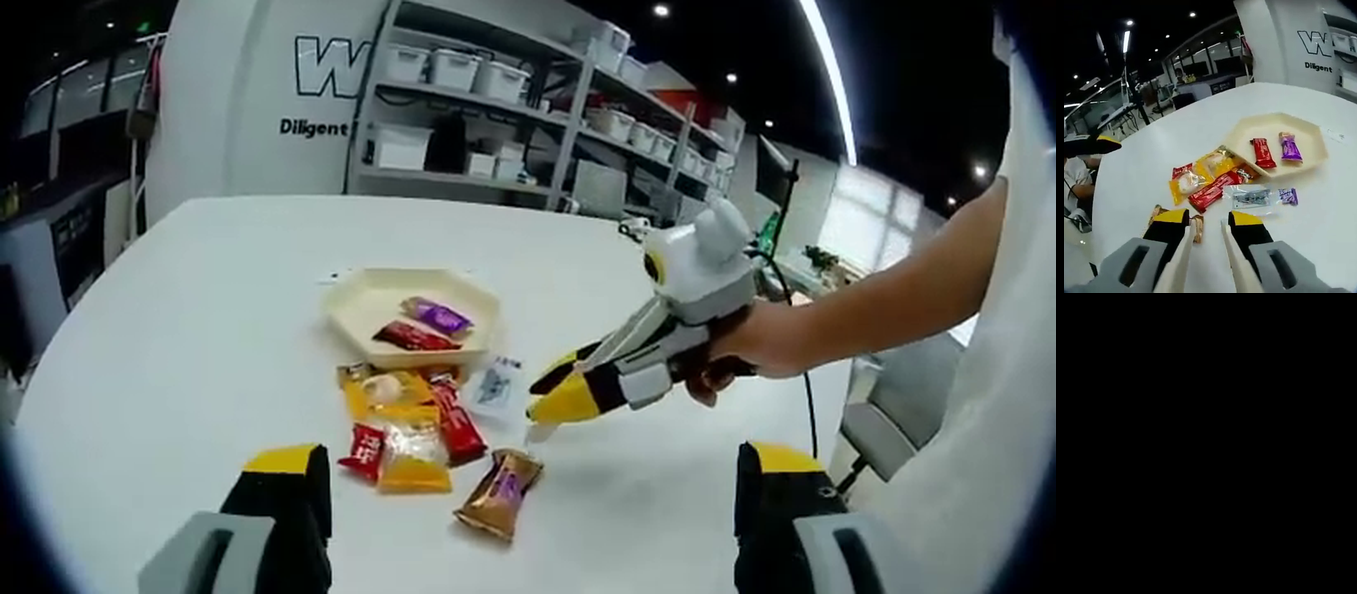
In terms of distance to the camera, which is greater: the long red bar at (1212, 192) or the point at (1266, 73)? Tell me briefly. The point at (1266, 73).
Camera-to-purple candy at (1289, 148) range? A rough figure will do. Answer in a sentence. The camera is 20 cm from the purple candy at (1289, 148).
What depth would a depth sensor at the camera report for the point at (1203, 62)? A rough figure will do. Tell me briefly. 256 cm.
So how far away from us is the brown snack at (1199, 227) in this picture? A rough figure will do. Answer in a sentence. It's about 14 cm away.
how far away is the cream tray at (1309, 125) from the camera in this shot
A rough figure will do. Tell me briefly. Looks like 23 cm.
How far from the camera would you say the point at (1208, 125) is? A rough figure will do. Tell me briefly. Approximately 40 cm.
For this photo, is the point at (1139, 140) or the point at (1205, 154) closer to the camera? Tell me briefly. The point at (1205, 154), by the look of it.
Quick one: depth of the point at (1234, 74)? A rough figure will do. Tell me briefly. Estimated at 224 cm.
